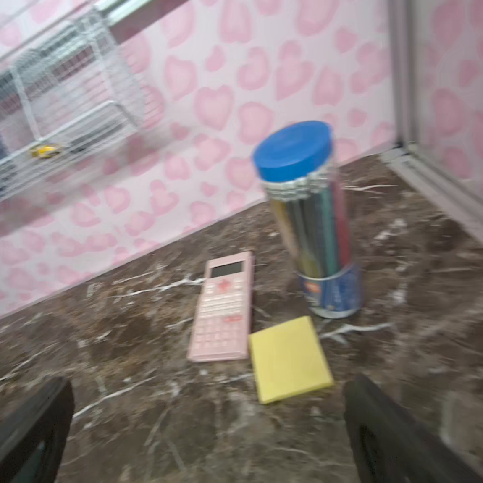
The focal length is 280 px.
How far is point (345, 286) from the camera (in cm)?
30.0
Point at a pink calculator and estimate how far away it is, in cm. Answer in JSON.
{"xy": [221, 326], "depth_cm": 37.8}
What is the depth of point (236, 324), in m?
0.370
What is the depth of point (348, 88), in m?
0.483
